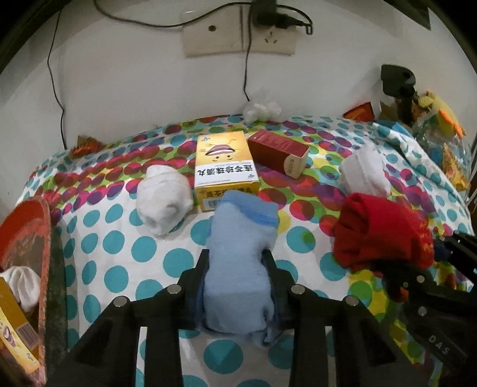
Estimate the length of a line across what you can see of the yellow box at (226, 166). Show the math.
True span ≈ 5.2 cm
Edge pixels: (194, 176), (252, 159)
Span in pixels = sqrt((252 - 194)^2 + (176 - 159)^2) = 60 px
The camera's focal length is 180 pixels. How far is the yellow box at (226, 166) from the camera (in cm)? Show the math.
Depth = focal length * true span / span in pixels = 180 * 5.2 / 60 = 15.6 cm
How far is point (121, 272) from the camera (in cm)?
12.1
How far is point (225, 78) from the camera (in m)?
0.236
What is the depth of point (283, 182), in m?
0.180
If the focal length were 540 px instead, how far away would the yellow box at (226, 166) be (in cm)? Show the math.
Depth = focal length * true span / span in pixels = 540 * 5.2 / 60 = 46.8 cm
